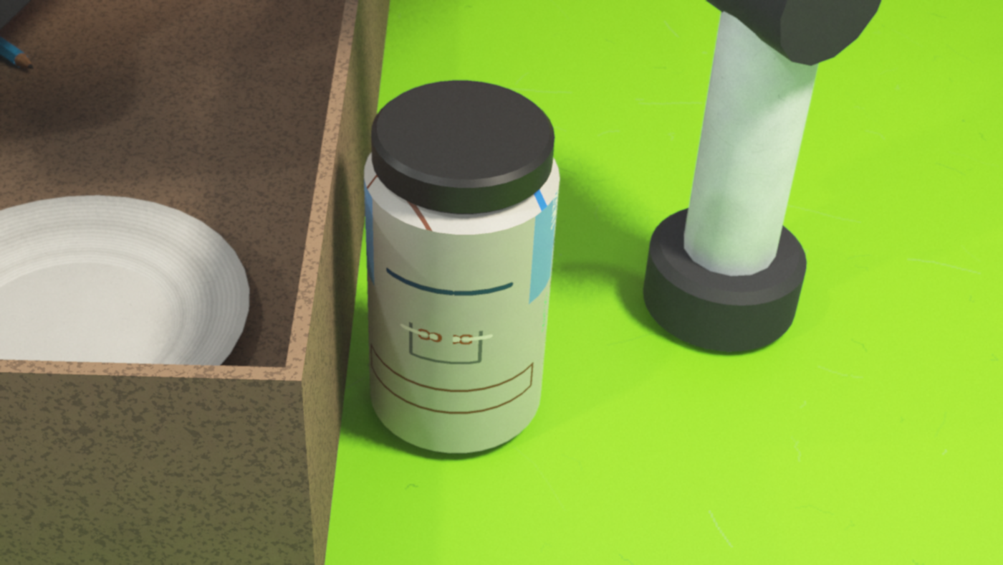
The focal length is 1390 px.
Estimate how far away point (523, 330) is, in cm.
52.4
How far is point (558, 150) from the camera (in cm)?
72.2
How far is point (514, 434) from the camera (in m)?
0.56
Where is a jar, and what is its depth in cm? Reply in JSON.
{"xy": [458, 262], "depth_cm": 48.8}
